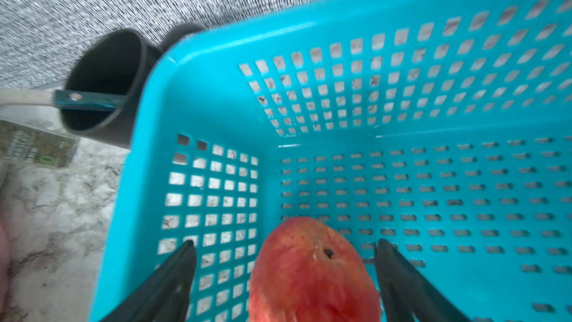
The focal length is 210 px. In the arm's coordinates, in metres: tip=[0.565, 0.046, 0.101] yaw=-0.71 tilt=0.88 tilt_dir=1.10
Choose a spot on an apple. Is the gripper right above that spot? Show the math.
Apple: at (314, 274)
Going straight down, the gripper lands at: (293, 251)
Error right in the image ≈ 0.011 m
Error up in the image ≈ -0.008 m
Image right, in the arm's axes = (cos(yaw), sin(yaw)) = (cos(-0.71), sin(-0.71)) = (0.758, -0.652)
Image up, in the arm's axes = (-sin(yaw), cos(yaw)) = (0.652, 0.758)
Move = error right * image right + error up * image up = 0.011 * (0.758, -0.652) + (-0.008) * (0.652, 0.758) = (0.003, -0.013) m
Target = tip + move = (0.565, 0.046) + (0.003, -0.013) = (0.568, 0.033) m
Length of the move = sqrt(0.003^2 + (-0.013)^2) = 0.013 m
Lined up (within 0.02 m)? 0.013 < 0.02, so yes
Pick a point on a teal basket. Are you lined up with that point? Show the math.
Teal basket: at (219, 43)
Going straight down, the gripper lands at: (293, 251)
Error right in the image ≈ -0.028 m
Error up in the image ≈ 0.094 m
Image right, in the arm's axes = (cos(yaw), sin(yaw)) = (cos(-0.71), sin(-0.71)) = (0.758, -0.652)
Image up, in the arm's axes = (-sin(yaw), cos(yaw)) = (0.652, 0.758)
Move = error right * image right + error up * image up = -0.028 * (0.758, -0.652) + 0.094 * (0.652, 0.758) = (0.040, 0.090) m
Target = tip + move = (0.565, 0.046) + (0.040, 0.090) = (0.605, 0.136) m
Length of the move = sqrt(0.040^2 + 0.090^2) = 0.098 m
Lined up (within 0.02 m)? 0.098 >= 0.02, so no
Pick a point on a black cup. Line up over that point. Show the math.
Black cup: at (111, 80)
Going straight down, the gripper lands at: (293, 251)
Error right in the image ≈ -0.156 m
Error up in the image ≈ 0.117 m
Image right, in the arm's axes = (cos(yaw), sin(yaw)) = (cos(-0.71), sin(-0.71)) = (0.758, -0.652)
Image up, in the arm's axes = (-sin(yaw), cos(yaw)) = (0.652, 0.758)
Move = error right * image right + error up * image up = -0.156 * (0.758, -0.652) + 0.117 * (0.652, 0.758) = (-0.042, 0.190) m
Target = tip + move = (0.565, 0.046) + (-0.042, 0.190) = (0.523, 0.236) m
Length of the move = sqrt((-0.042)^2 + 0.190^2) = 0.195 m
Lined up before the move (within 0.02 m)? 0.195 >= 0.02, so no
